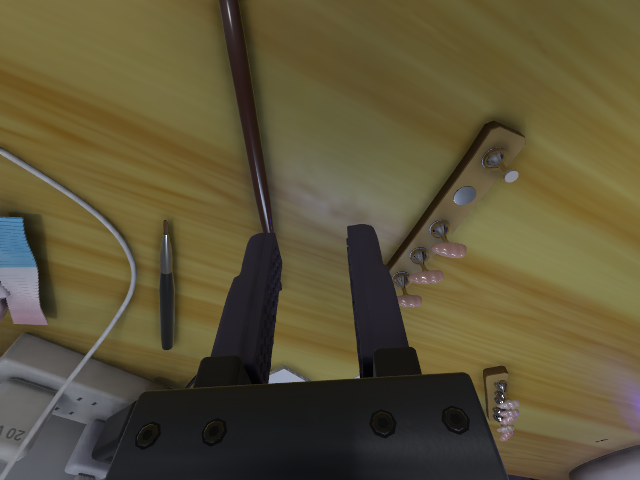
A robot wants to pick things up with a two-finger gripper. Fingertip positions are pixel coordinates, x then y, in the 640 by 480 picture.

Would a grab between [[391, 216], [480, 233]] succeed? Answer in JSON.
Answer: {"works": true}

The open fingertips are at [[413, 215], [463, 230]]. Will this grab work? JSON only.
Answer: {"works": true}

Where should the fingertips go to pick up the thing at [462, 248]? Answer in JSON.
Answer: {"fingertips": [[409, 221], [462, 231]]}

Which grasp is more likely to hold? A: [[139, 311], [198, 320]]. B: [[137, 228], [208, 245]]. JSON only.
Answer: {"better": "A", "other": "off_balance"}

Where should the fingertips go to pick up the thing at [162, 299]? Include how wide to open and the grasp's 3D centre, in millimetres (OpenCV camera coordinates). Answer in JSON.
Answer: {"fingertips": [[145, 287], [192, 295]], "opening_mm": 32, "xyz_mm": [-107, 36, 233]}

